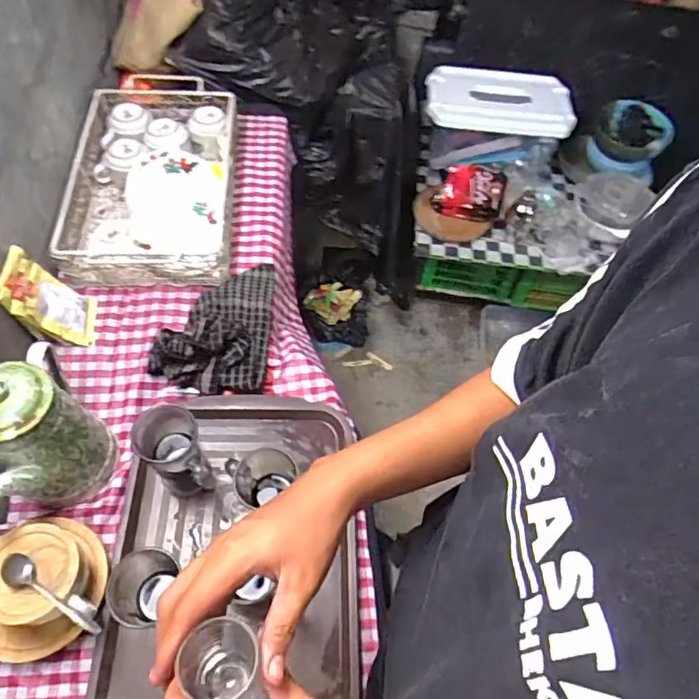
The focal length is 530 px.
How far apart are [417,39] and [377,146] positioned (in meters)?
0.620

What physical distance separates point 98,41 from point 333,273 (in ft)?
2.667

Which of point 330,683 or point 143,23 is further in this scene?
point 143,23

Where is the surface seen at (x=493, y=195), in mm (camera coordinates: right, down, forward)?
(394, -421, 1457)

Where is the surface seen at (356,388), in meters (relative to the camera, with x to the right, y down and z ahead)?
(0.022, 0.124, 1.697)

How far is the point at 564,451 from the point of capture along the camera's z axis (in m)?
0.280

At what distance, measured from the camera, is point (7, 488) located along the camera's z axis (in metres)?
0.563

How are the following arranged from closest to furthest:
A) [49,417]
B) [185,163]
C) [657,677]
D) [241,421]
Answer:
[657,677] → [49,417] → [241,421] → [185,163]

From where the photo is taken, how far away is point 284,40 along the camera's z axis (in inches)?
44.44

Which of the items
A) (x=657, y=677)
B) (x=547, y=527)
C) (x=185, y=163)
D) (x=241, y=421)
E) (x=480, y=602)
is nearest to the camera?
(x=657, y=677)

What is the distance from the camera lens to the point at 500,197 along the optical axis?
1462 millimetres

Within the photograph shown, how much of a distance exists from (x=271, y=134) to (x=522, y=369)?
0.868m

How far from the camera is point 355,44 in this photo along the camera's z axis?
1.338 metres

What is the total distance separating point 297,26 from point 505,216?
2.403ft

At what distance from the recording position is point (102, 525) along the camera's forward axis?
70.0 cm

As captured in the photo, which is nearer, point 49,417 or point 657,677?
point 657,677

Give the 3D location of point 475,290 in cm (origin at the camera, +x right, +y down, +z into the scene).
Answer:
(41.4, -19.4, 175.0)

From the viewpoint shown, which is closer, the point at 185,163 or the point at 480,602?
the point at 480,602

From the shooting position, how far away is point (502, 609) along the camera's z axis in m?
0.300

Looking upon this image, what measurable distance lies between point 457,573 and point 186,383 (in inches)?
21.68

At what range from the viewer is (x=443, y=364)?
5.780ft

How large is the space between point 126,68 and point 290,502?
1.134m

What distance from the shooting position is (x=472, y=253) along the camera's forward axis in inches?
58.23
